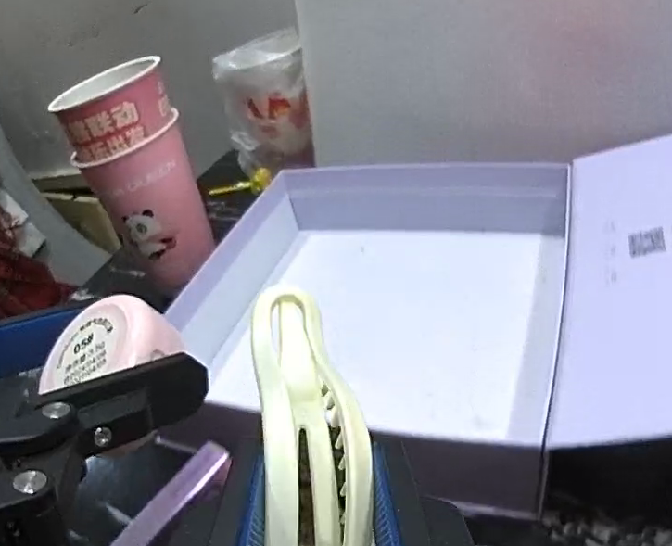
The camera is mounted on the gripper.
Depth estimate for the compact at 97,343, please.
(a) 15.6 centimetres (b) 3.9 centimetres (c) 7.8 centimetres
(a) 15.6 centimetres
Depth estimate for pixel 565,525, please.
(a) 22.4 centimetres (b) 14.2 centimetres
(a) 22.4 centimetres
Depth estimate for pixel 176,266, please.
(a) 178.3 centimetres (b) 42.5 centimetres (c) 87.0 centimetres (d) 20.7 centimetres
(b) 42.5 centimetres
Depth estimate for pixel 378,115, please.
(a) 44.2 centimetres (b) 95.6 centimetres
(a) 44.2 centimetres
